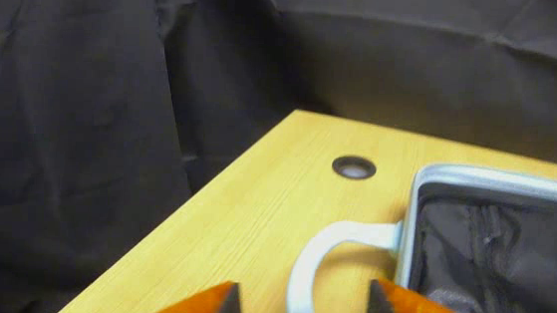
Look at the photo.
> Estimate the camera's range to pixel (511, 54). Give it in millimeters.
287 millimeters from the camera.
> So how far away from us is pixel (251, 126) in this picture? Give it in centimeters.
50.0 centimeters.
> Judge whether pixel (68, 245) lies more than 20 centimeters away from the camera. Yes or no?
Yes
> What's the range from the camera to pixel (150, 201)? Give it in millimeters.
It's 482 millimeters away.
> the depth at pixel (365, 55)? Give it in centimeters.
I'd estimate 38.0 centimeters.
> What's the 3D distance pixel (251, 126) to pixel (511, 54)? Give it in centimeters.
It comes to 39.6 centimeters.
